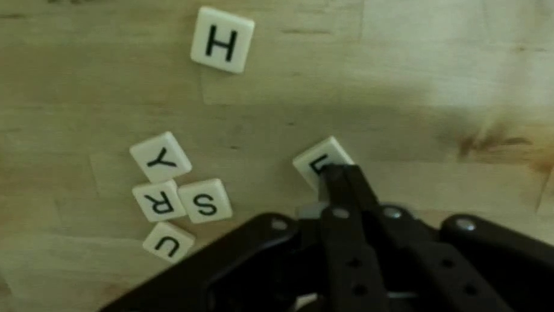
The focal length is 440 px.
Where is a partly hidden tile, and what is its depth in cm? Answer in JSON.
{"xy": [322, 160], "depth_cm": 17.3}
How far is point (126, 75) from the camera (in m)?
0.16
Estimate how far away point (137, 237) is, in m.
0.20
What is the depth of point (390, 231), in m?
0.12
